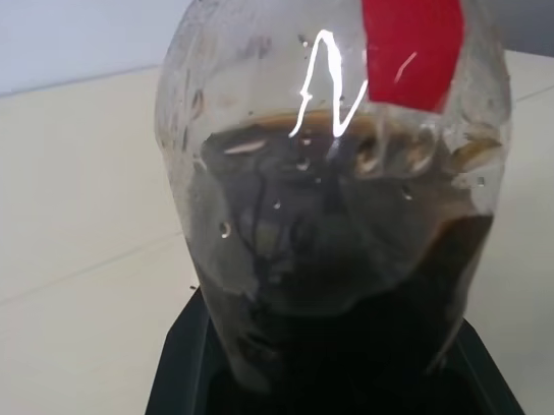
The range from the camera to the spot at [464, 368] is seven centimetres.
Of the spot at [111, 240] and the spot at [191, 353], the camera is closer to the spot at [191, 353].
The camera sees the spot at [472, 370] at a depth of seven centimetres.
